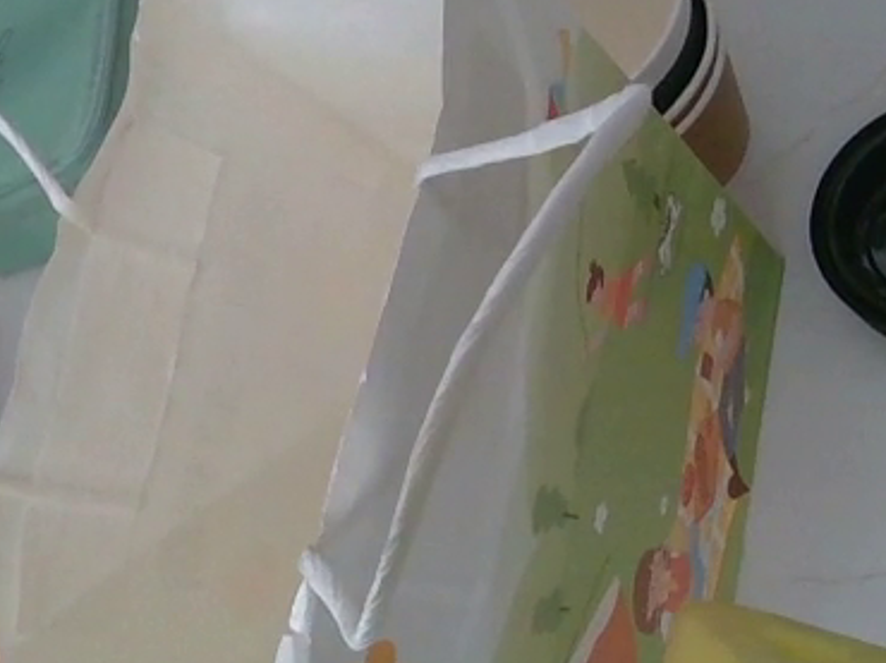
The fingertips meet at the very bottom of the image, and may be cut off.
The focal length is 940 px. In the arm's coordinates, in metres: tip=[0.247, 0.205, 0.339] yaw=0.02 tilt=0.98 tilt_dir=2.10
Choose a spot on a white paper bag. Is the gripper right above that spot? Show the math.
White paper bag: at (312, 209)
Where the gripper would land: (855, 647)
Error right in the image ≈ -0.104 m
Error up in the image ≈ 0.129 m
Image right, in the arm's axes = (cos(yaw), sin(yaw)) = (cos(0.02), sin(0.02)) = (1.000, 0.020)
Image up, in the arm's axes = (-sin(yaw), cos(yaw)) = (-0.020, 1.000)
Move = error right × image right + error up × image up = -0.104 × (1.000, 0.020) + 0.129 × (-0.020, 1.000) = (-0.107, 0.127) m
Goal = tip + move = (0.247, 0.205) + (-0.107, 0.127) = (0.140, 0.332) m
Distance to move = √((-0.107)² + 0.127²) = 0.166 m
Lined up (within 0.02 m)? 0.166 ≥ 0.02, so no
